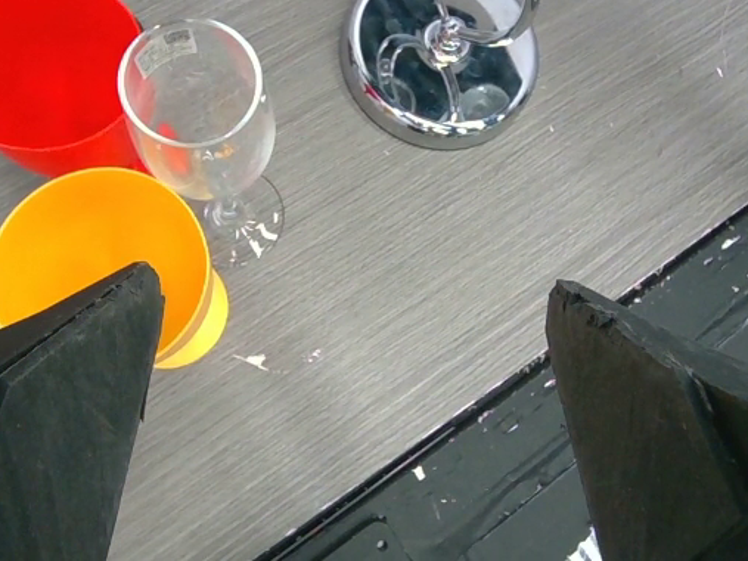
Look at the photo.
Q: is the orange cup at (101, 220) too far away for the fingertips if they can only reach 300 mm? Reply YES or NO.
A: NO.
Q: From the gripper, is the red cup at (31, 40) toward the left or right edge of the image?
A: Left.
Q: Would a 300 mm advance of the gripper push its fingertips past the spot where they're even with the red cup at (31, 40)? Reply YES or NO.
A: YES.
